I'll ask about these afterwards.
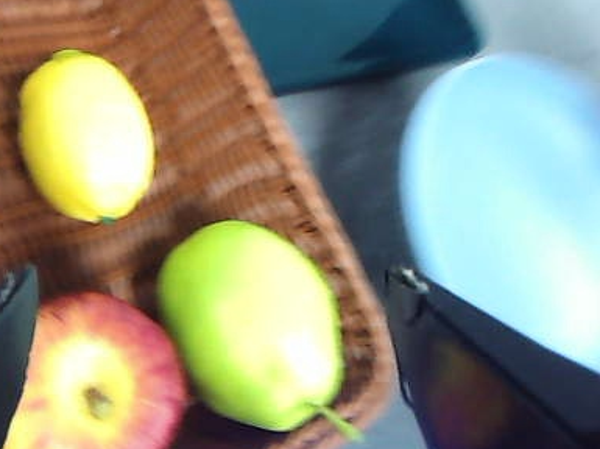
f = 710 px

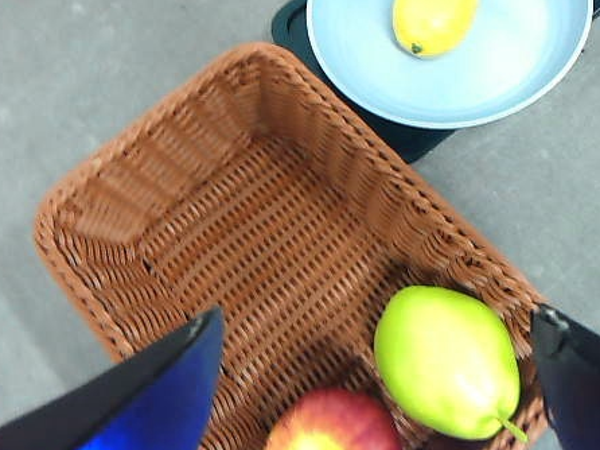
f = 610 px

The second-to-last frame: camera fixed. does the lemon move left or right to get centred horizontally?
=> right
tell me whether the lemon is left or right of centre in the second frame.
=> right
